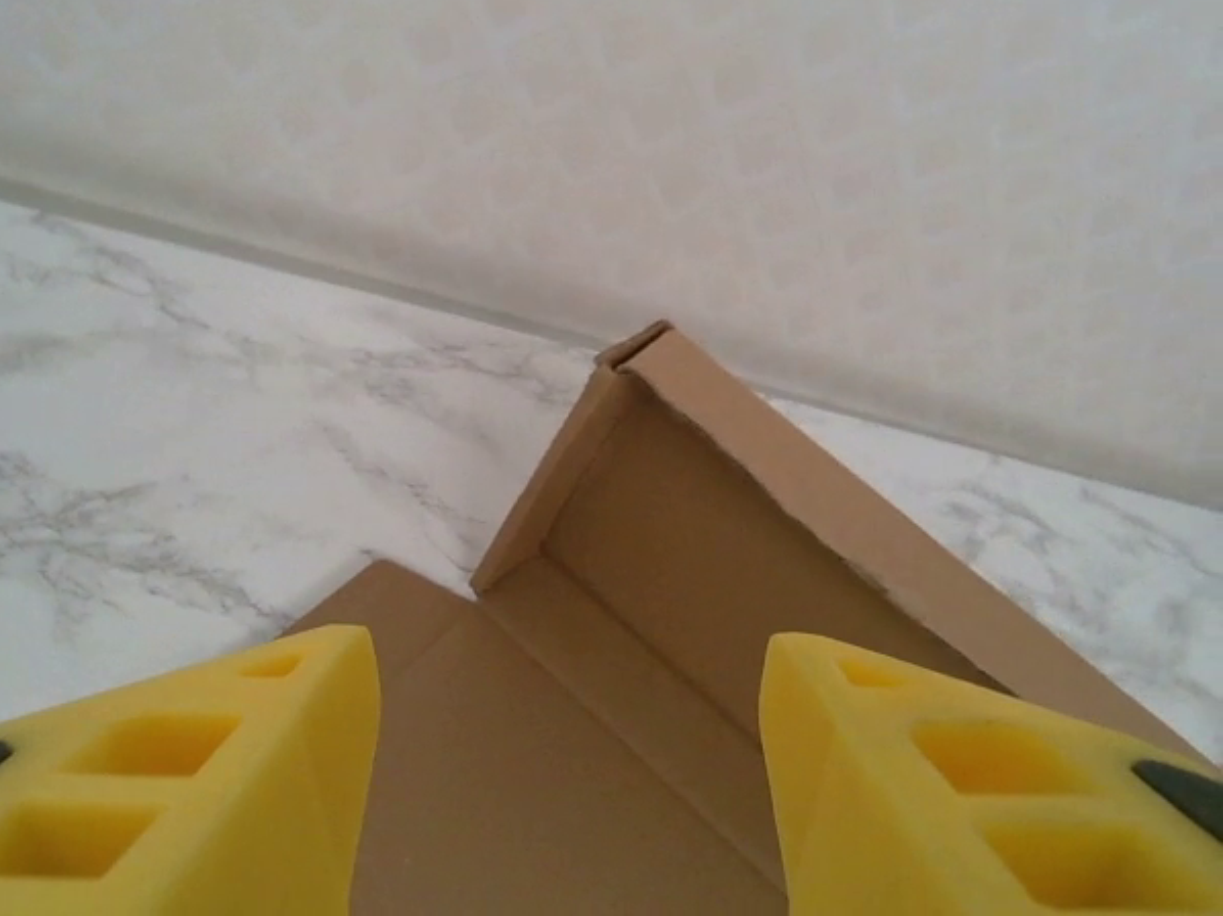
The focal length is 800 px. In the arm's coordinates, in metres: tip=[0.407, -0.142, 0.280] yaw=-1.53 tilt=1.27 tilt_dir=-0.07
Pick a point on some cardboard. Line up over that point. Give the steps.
Cardboard: at (571, 767)
Going straight down, the gripper lands: below the picture
Error right in the picture ≈ 0.095 m
Error up in the picture ≈ 0.086 m
Picture right, in the arm's axes = (cos(yaw), sin(yaw)) = (cos(-1.53), sin(-1.53)) = (0.041, -0.999)
Picture up, in the arm's axes = (-sin(yaw), cos(yaw)) = (0.999, 0.041)
Move = error right × picture right + error up × picture up = 0.095 × (0.041, -0.999) + 0.086 × (0.999, 0.041) = (0.090, -0.091) m
Target = tip + move = (0.407, -0.142) + (0.090, -0.091) = (0.497, -0.233) m
Length of the move = √(0.090² + (-0.091)²) = 0.128 m
Lined up before the move (within 0.02 m)? 0.128 ≥ 0.02, so no
